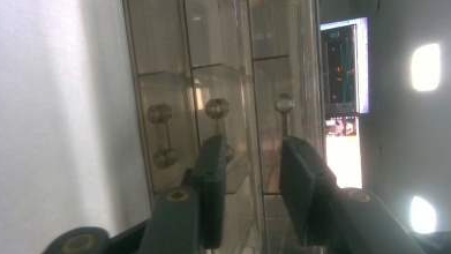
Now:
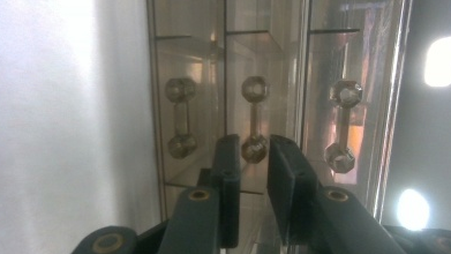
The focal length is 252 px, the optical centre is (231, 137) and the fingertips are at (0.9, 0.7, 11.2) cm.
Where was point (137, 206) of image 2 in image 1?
[132, 211]
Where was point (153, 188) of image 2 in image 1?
[145, 197]
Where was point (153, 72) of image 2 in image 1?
[138, 102]
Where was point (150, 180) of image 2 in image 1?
[141, 190]
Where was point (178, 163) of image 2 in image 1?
[162, 173]
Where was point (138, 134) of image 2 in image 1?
[129, 151]
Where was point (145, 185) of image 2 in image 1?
[138, 194]
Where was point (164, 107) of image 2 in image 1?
[148, 129]
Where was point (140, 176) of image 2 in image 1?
[132, 186]
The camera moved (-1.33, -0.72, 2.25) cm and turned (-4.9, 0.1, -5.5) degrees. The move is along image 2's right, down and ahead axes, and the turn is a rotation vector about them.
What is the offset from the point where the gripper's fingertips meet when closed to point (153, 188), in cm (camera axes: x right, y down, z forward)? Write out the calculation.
In image 1: (145, 197)
Lens distortion: small
With the camera's turn undone = (145, 197) rotated by (4.9, -0.1, 5.5) degrees = (142, 166)
Parallax in y = 166 - 188 = -22 px
Pixels from centre = 166 - 137 = 29 px
Depth = (focal length * move down - pixels from centre * move ahead) / parallax = (252 * (-0.72) - 29 * 2.25) / (-22) = (-181.44 - 65.25) / (-22) = -246.69 / (-22) = 11.2 cm
Right of the camera = (x - centre x) * depth / focal length = (153 - 231) * 11.2 / 252 = -3.5 cm
Down from the camera = (y - centre y) * depth / focal length = (188 - 137) * 11.2 / 252 = 2.3 cm
From the fingertips = (right, down, depth) - fingertips = (-3.5, 2.3, 11.2) - (0.9, 0.7, 11.2) = (-4.4, 1.6, 0.0) cm
Would the fingertips close on that exact spot? maybe
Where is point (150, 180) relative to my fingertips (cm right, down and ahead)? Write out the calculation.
In image 1: (141, 190)
Lens distortion: small
With the camera's turn undone = (141, 190) rotated by (4.9, -0.1, 5.5) degrees = (138, 159)
Parallax in y = 159 - 180 = -21 px
Pixels from centre = 159 - 137 = 22 px
Depth = (focal length * move down - pixels from centre * move ahead) / parallax = (252 * (-0.72) - 22 * 2.25) / (-21) = (-181.44 - 49.5) / (-21) = -230.94 / (-21) = 11.0 cm
Right of the camera = (x - centre x) * depth / focal length = (150 - 231) * 11.0 / 252 = -3.5 cm
Down from the camera = (y - centre y) * depth / focal length = (180 - 137) * 11.0 / 252 = 1.9 cm
From the fingertips = (right, down, depth) - fingertips = (-3.5, 1.9, 11.0) - (0.9, 0.7, 11.2) = (-4.4, 1.2, -0.2) cm
Would the fingertips close on that exact spot? maybe
